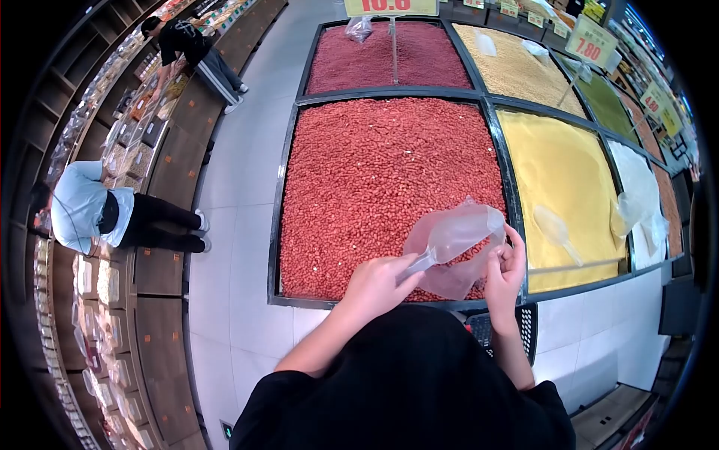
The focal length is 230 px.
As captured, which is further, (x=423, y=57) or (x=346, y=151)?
(x=423, y=57)

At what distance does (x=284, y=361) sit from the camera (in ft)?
1.256

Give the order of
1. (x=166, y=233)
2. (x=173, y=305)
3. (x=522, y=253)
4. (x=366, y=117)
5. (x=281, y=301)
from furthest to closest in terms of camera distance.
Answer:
(x=166, y=233) → (x=173, y=305) → (x=366, y=117) → (x=281, y=301) → (x=522, y=253)

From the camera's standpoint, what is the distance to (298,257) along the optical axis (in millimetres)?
709

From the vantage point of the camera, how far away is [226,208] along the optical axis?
68.12 inches

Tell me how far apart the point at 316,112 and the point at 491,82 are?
0.803m

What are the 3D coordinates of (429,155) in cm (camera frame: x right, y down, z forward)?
(21.5, -23.6, 64.7)

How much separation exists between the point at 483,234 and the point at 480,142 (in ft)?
1.629

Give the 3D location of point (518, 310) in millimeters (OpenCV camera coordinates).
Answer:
(851, 410, 956)

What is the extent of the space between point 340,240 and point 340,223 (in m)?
0.050

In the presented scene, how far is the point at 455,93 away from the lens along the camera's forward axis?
2.389ft

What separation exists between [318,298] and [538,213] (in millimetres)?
771

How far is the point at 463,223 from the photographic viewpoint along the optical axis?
38.0cm

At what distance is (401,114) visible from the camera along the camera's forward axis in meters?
0.737

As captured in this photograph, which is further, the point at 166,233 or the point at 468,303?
the point at 166,233

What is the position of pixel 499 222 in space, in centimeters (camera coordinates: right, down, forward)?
(26.6, -2.2, 37.7)

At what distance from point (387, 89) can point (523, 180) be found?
634 millimetres

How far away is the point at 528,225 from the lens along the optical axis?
2.030ft

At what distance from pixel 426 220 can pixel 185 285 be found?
2.067 m

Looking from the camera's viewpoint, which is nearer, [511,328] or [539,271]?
[511,328]

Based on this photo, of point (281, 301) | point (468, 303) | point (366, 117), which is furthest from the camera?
point (366, 117)

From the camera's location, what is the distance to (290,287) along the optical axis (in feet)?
2.313

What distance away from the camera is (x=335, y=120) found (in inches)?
30.33
